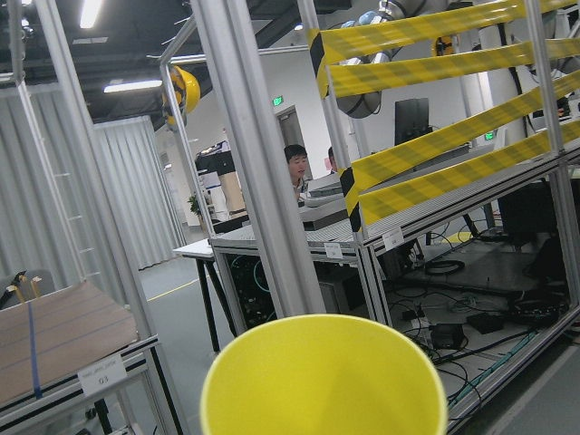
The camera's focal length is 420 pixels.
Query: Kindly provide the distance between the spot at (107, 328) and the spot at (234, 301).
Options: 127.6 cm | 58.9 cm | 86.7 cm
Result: 127.6 cm
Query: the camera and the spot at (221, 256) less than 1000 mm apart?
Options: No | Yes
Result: No
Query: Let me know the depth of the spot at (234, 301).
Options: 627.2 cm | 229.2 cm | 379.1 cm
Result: 229.2 cm
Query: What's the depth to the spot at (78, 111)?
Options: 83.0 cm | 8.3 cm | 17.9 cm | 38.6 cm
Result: 83.0 cm
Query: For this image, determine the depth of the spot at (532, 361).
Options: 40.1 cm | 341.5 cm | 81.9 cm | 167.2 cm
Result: 167.2 cm
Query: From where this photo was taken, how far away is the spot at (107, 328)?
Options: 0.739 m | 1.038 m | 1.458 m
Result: 1.038 m
